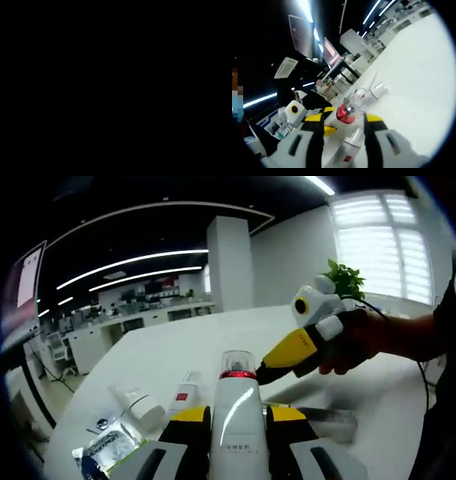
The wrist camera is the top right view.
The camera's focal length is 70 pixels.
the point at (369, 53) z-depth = 428 centimetres
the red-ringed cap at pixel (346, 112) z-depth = 12 centimetres
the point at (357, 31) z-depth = 470 centimetres
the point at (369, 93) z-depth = 19 centimetres
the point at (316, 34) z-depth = 228 centimetres
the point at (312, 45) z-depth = 67 centimetres
